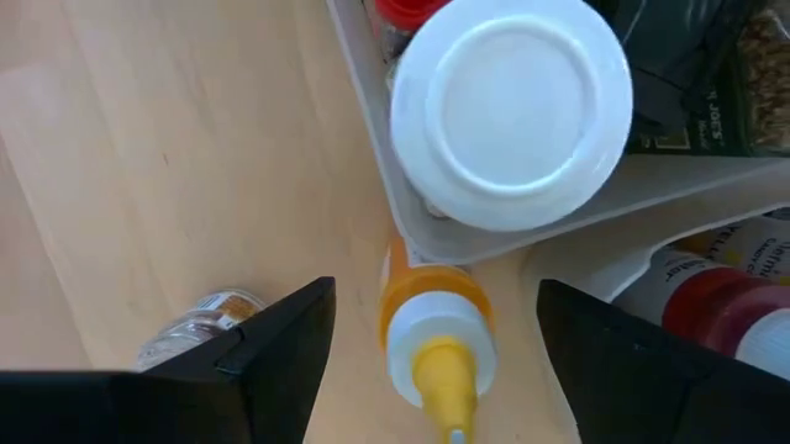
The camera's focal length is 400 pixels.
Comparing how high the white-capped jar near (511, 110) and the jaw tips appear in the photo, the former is higher.
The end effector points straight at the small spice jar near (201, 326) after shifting 0.086 m left and 0.033 m down.
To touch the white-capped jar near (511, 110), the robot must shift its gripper 0.011 m right, 0.050 m up and 0.019 m back.
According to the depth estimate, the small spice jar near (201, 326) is 0.153 m from the camera.
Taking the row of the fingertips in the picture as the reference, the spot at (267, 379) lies below it.
